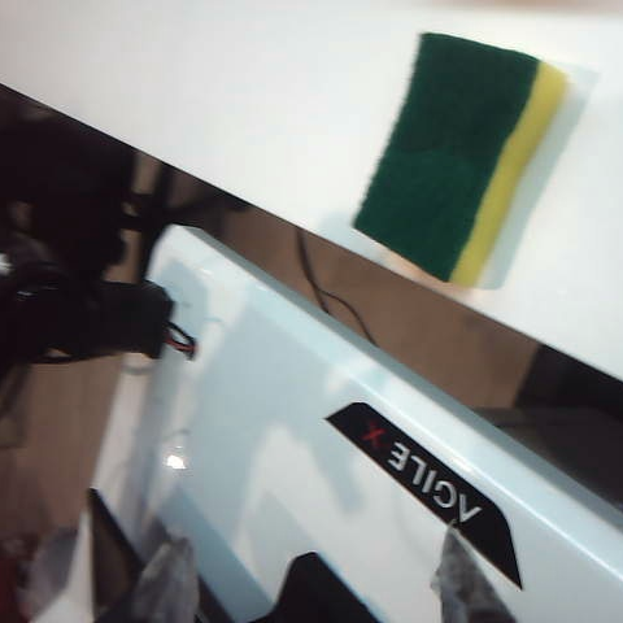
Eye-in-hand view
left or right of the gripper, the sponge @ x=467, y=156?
Easy: right.
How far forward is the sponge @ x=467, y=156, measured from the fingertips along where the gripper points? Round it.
20 centimetres or so.
